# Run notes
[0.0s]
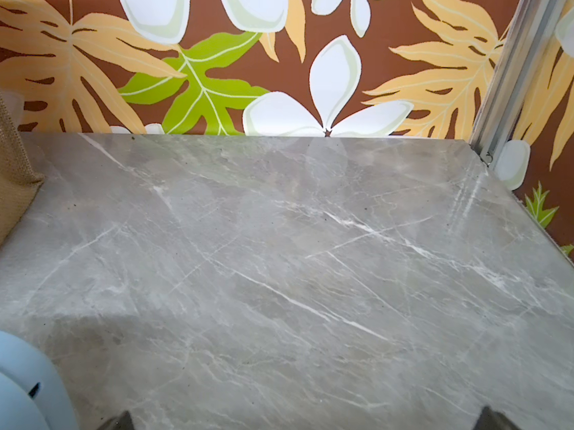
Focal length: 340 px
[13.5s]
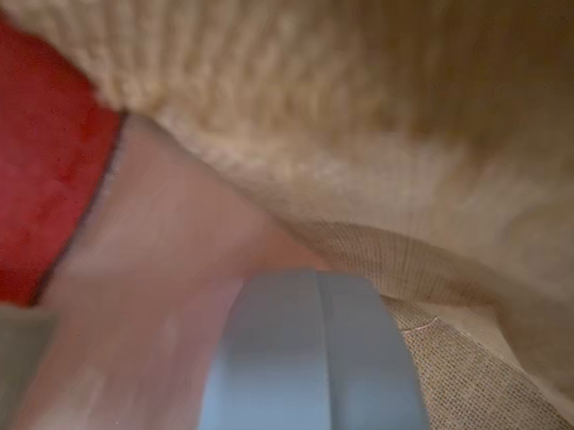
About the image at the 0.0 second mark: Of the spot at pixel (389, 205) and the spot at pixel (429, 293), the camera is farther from the spot at pixel (389, 205).
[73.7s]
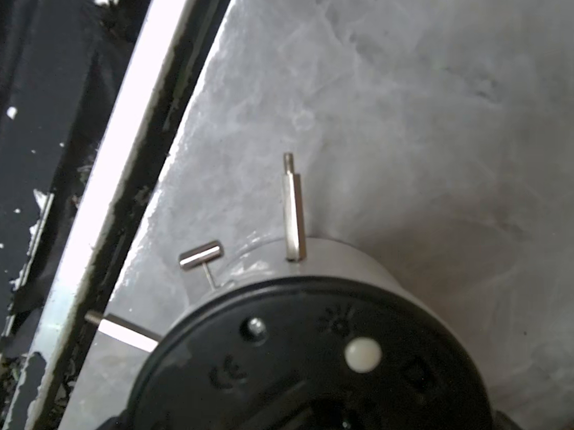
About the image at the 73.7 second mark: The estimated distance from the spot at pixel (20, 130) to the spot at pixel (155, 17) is 53 mm.
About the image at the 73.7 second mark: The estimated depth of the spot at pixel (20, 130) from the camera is 110 mm.
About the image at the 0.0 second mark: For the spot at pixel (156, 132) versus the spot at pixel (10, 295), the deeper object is the spot at pixel (156, 132).
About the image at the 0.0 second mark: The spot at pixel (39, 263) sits 275 mm from the camera.
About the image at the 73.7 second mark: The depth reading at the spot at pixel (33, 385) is 128 mm.
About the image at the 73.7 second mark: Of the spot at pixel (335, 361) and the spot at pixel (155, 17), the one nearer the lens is the spot at pixel (335, 361).
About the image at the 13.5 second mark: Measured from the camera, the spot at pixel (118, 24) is 52 mm away.
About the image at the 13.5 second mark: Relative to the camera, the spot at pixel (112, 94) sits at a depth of 62 mm.
